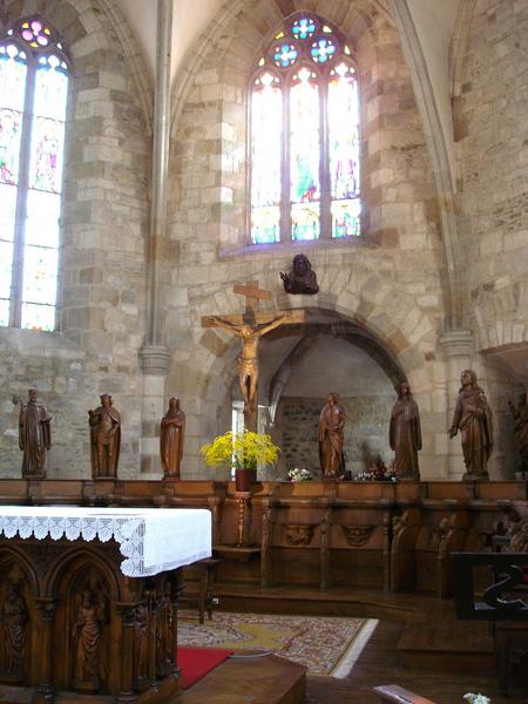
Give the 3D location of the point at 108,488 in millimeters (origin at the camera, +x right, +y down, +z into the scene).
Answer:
(-2035, 1789, 11070)

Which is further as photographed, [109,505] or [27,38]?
[27,38]

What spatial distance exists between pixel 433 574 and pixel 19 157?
9.53 m

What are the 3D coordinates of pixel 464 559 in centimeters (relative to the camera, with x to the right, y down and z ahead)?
(57, 59, 242)

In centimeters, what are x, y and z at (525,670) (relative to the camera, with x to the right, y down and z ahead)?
(175, 213, 566)

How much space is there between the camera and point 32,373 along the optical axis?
42.5ft

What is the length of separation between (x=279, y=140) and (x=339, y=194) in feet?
5.05

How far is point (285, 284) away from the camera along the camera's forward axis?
43.5 feet

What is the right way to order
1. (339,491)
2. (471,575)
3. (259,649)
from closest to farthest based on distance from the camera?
(471,575)
(259,649)
(339,491)

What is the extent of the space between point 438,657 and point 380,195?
28.7 feet

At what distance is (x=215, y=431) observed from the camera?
563 inches

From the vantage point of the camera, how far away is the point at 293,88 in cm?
1475

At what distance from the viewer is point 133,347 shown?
13695 millimetres

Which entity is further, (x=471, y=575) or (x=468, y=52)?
(x=468, y=52)

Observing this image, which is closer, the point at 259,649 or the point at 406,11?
the point at 259,649

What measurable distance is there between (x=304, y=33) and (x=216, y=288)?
484 centimetres

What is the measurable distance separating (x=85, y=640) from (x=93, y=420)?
6.92 m

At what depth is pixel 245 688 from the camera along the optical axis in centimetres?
478

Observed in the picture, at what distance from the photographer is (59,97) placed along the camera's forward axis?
1443cm

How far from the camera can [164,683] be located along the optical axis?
4605 mm

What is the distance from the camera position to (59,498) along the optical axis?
1081cm

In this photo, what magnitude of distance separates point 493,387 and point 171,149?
21.8ft

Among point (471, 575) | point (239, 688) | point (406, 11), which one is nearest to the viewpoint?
point (471, 575)
